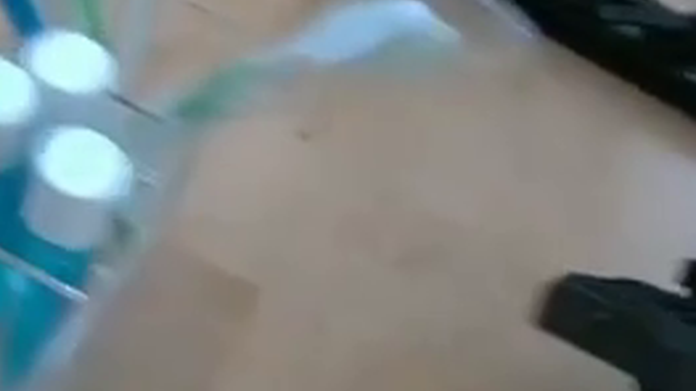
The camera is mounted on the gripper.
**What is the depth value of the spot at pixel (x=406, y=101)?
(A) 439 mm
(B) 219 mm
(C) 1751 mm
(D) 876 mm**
A

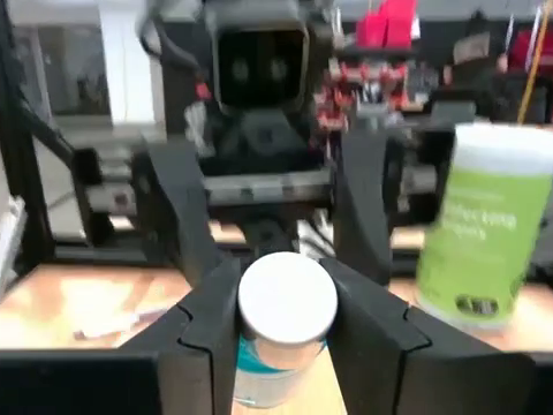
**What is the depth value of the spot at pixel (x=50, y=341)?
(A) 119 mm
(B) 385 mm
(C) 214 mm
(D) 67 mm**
B

